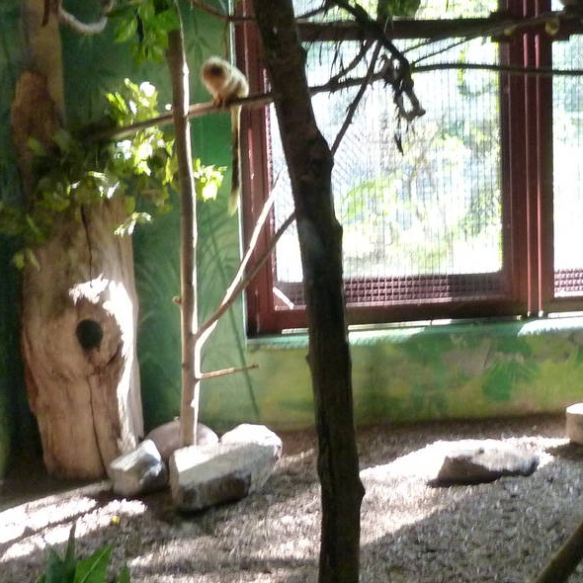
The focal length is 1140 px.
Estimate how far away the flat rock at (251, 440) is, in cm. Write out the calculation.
Edges: (222, 435), (282, 456)
Real span ≈ 23.3 cm
Apparent span = √((282 - 222)² + (456 - 435)²) = 64 px
Depth = focal length × real span / apparent span = 1140 × 23.3 / 64 = 415.0 cm
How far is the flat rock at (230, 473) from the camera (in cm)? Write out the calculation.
Edges: (169, 473), (277, 461)
Real span ≈ 37.2 cm
Apparent span = √((277 - 169)² + (473 - 461)²) = 109 px
Depth = focal length × real span / apparent span = 1140 × 37.2 / 109 = 389.1 cm
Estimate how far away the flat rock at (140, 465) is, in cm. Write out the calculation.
Edges: (109, 489), (163, 457)
Real span ≈ 21.5 cm
Apparent span = √((163 - 109)² + (489 - 457)²) = 63 px
Depth = focal length × real span / apparent span = 1140 × 21.5 / 63 = 389.0 cm
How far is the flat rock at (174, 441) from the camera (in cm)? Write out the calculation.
Edges: (156, 448), (212, 429)
Real span ≈ 21.8 cm
Apparent span = √((212 - 156)² + (448 - 429)²) = 59 px
Depth = focal length × real span / apparent span = 1140 × 21.8 / 59 = 421.2 cm
